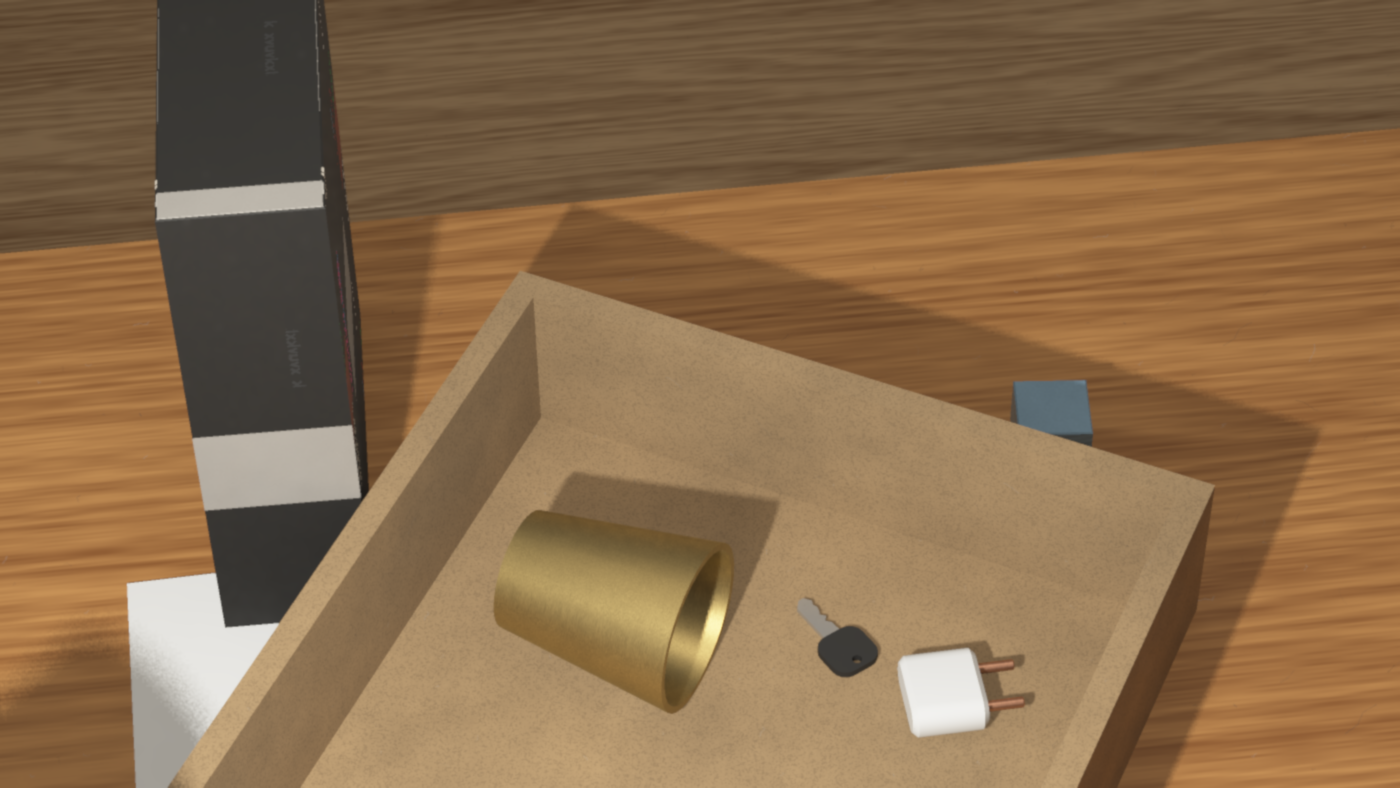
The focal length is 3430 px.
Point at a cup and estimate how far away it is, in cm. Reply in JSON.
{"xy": [618, 601], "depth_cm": 130.8}
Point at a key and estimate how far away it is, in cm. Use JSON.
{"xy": [839, 643], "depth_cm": 136.6}
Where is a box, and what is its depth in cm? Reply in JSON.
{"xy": [260, 288], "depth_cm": 124.5}
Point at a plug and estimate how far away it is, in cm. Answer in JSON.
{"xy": [949, 691], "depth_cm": 133.2}
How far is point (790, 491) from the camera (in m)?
1.422
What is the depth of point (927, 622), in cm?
137.7
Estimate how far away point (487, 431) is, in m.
1.401
